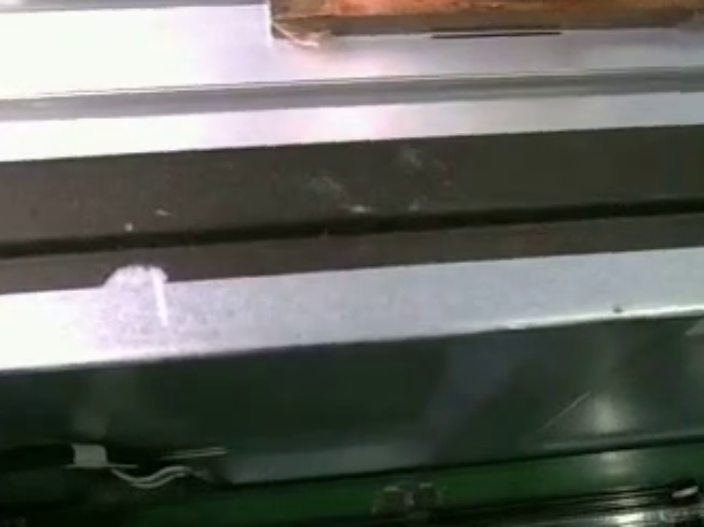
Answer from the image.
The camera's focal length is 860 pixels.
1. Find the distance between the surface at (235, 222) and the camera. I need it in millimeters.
I'd estimate 75 millimeters.
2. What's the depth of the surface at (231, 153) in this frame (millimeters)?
Around 76 millimeters.
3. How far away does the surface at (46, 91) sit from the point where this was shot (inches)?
It's about 10.8 inches away.
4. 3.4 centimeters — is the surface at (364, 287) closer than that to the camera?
no
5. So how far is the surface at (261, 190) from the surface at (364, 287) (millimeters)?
Looks like 12 millimeters.
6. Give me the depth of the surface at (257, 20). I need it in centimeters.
28.9 centimeters or so.
